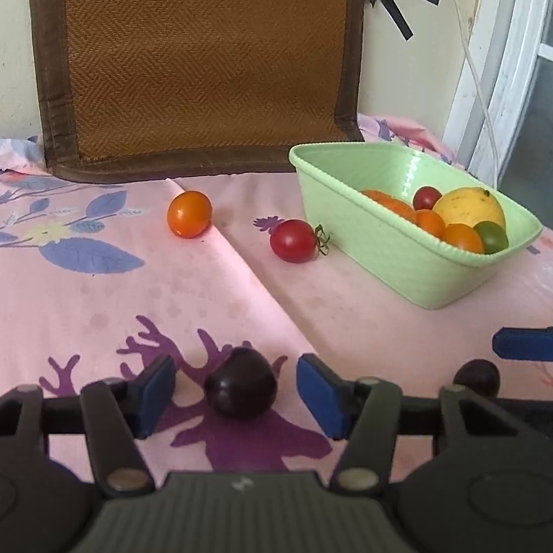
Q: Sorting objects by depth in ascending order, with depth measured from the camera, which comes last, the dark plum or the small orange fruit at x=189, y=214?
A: the small orange fruit
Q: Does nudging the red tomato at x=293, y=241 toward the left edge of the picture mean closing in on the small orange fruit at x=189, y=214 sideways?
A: yes
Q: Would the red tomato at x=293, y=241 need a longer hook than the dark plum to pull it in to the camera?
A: yes
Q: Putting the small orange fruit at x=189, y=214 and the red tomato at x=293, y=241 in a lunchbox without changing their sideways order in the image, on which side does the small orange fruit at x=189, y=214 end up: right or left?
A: left
